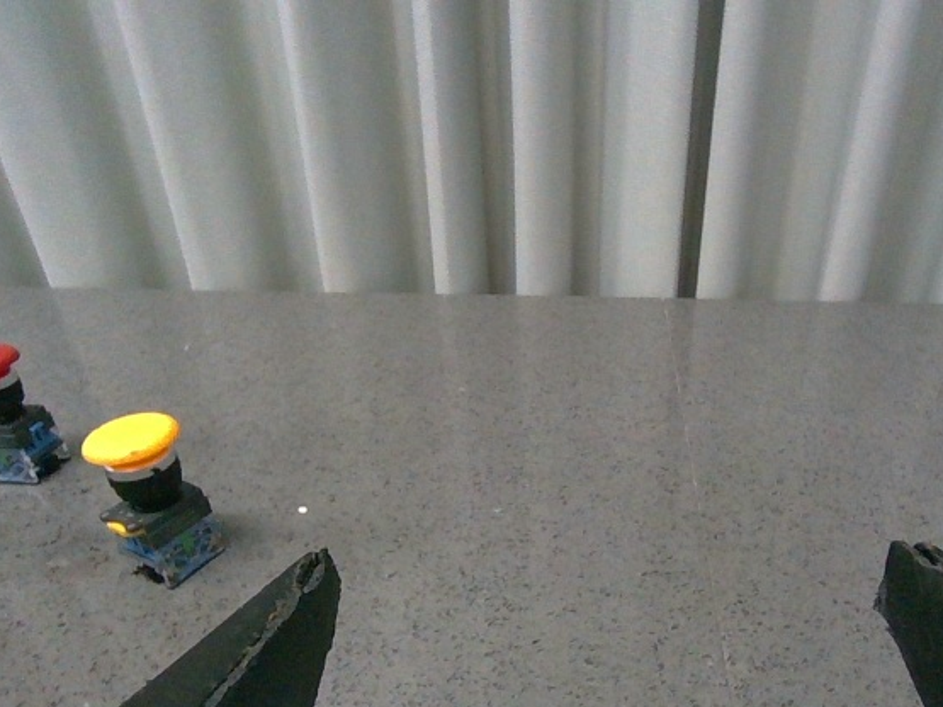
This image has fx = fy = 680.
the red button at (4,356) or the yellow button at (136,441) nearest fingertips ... yellow button
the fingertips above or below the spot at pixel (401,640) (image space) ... above
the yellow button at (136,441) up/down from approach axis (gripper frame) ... down 3.5 inches
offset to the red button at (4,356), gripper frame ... left 12.0 inches, down 3.5 inches, forward 10.4 inches
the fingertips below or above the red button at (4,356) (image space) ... below
